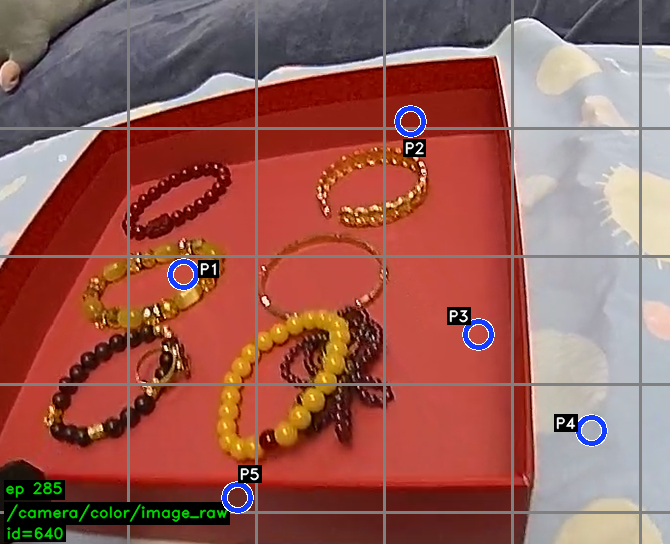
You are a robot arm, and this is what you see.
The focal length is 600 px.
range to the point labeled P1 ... 29.8 centimetres
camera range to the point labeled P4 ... 18.0 centimetres
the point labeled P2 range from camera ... 32.8 centimetres
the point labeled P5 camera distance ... 15.0 centimetres
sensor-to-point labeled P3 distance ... 22.3 centimetres
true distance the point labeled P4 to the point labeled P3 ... 5.9 centimetres
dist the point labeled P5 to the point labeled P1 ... 16.7 centimetres
